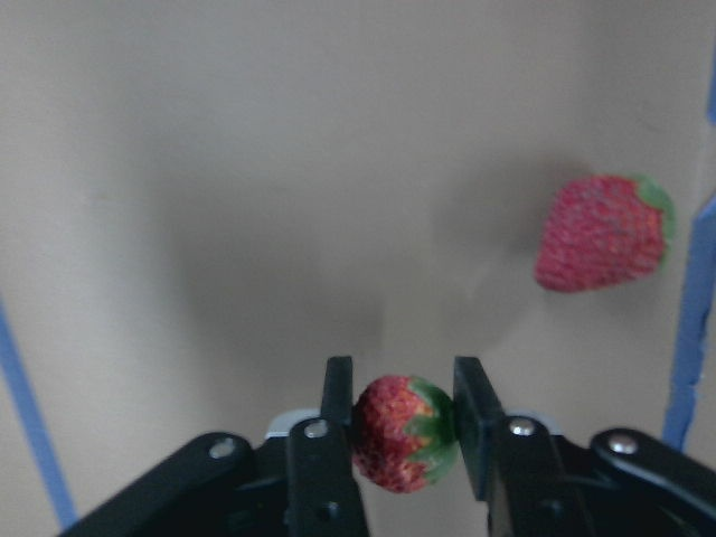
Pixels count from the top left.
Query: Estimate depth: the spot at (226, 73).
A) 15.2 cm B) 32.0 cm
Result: A)
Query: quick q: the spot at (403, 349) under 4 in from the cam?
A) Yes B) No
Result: B)
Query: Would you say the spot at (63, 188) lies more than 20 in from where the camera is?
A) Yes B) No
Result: B)
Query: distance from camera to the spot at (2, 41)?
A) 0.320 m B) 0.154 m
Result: B)
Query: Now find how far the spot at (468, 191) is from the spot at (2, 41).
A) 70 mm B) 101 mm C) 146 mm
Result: C)
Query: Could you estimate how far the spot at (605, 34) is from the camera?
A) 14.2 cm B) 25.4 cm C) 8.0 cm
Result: A)
